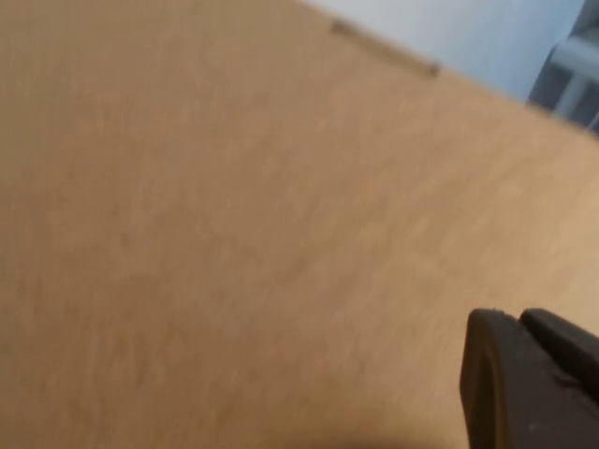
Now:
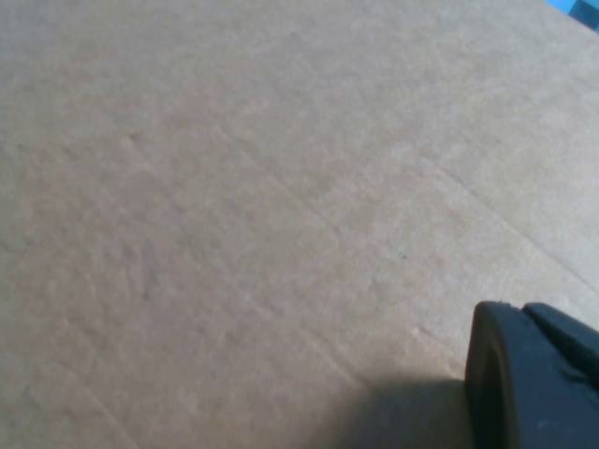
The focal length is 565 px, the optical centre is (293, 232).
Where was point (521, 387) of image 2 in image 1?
on the gripper
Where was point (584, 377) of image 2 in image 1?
on the gripper
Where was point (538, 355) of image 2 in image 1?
on the gripper
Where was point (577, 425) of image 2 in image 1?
on the gripper
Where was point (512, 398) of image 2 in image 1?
on the gripper
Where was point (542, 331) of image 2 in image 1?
on the gripper
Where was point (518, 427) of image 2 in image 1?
on the gripper
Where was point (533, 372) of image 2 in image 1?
on the gripper
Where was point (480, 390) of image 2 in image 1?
on the gripper
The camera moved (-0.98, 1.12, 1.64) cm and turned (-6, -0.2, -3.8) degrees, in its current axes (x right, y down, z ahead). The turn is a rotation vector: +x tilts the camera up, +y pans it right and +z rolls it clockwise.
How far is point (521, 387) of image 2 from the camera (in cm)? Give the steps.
Same point in image 1: it moves with the camera, so can't triangulate
Estimated depth ≈ 8.1 cm
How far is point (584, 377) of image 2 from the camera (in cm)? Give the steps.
Same point in image 1: it moves with the camera, so can't triangulate
Estimated depth ≈ 8.6 cm
